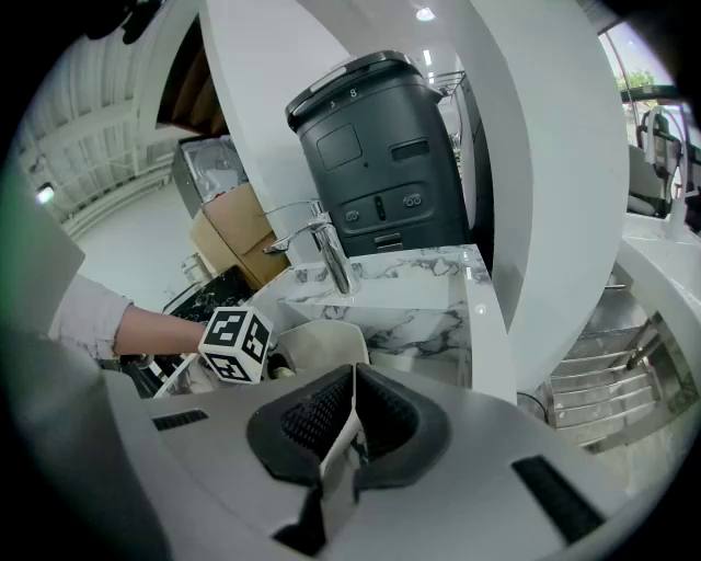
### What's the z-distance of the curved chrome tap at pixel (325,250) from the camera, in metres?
About 0.268 metres from the camera.

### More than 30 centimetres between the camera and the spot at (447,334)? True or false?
false

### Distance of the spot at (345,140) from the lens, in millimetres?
Close to 461 millimetres.

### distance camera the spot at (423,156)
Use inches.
The camera is 16.5 inches from the spot at (423,156).

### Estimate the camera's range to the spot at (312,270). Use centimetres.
Roughly 39.2 centimetres.

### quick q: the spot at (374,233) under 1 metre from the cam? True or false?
true

